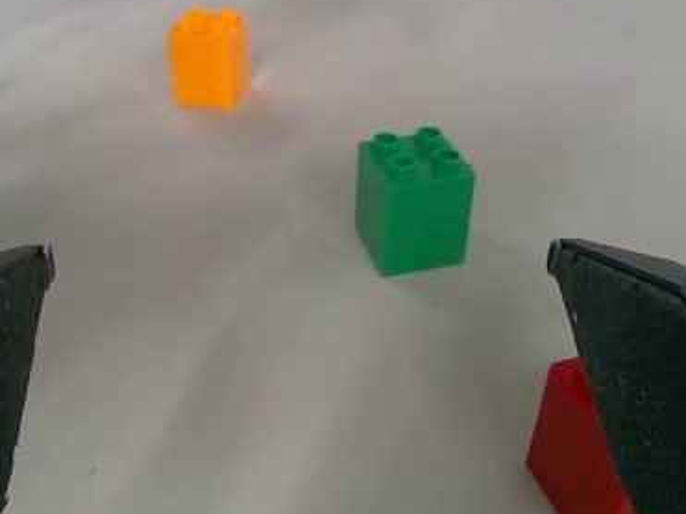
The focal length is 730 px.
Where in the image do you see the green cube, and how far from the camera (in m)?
[415,200], 0.246 m

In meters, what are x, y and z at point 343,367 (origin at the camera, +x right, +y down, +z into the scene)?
(-0.001, 0.033, 0.227)

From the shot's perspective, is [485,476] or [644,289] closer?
[644,289]

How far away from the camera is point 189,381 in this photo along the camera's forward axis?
0.22m

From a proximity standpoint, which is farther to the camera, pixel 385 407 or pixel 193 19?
pixel 193 19

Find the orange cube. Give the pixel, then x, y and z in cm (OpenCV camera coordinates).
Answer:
(209, 60), at (-6.5, -9.6, 34.5)

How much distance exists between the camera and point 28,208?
29.2 centimetres

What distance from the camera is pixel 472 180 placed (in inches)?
9.71

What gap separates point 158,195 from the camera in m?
0.30

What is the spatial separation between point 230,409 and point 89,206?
12.6 centimetres

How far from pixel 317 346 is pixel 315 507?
0.06m

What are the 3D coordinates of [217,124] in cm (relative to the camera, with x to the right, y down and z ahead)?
(-6.2, -6.5, 34.9)

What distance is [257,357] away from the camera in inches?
9.02

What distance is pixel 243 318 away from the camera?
0.24m

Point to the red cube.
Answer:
[596, 476]

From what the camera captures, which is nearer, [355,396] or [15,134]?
[355,396]

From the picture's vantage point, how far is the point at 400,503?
0.627ft

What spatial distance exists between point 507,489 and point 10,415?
0.14 metres

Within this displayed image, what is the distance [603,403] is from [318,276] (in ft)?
0.56

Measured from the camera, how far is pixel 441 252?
0.862ft
